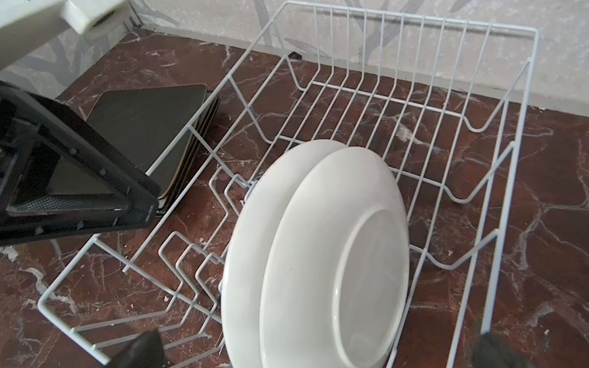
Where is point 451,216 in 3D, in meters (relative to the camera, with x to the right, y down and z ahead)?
(0.186, 0.036, 0.361)

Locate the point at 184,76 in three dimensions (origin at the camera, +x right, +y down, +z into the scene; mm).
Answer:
(-210, -194, 609)

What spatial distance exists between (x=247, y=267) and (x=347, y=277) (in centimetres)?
6.7

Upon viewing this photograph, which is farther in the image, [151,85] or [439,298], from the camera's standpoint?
[151,85]

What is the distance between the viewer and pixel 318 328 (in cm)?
20.1

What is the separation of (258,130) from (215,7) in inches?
12.63

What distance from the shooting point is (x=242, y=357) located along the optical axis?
7.85 inches

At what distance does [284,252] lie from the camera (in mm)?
193

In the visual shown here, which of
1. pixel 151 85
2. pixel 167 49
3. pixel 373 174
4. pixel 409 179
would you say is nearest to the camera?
pixel 373 174

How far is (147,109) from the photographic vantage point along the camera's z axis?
511 millimetres

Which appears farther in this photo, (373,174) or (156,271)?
(156,271)

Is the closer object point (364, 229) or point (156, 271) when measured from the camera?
point (364, 229)

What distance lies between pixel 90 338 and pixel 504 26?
62.5cm

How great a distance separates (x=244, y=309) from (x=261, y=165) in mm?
282

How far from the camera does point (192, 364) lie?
0.35 meters

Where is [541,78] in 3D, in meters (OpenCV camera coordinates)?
(0.357, -0.142, 0.424)

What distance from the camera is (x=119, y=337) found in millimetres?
377

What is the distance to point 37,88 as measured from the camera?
2.237ft

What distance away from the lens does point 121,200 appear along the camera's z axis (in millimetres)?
175

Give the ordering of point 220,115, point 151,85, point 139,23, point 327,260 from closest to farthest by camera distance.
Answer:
point 327,260 → point 220,115 → point 151,85 → point 139,23

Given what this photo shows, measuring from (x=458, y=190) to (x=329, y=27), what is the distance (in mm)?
339

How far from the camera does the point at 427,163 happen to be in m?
0.40

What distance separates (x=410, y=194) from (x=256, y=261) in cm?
25.7
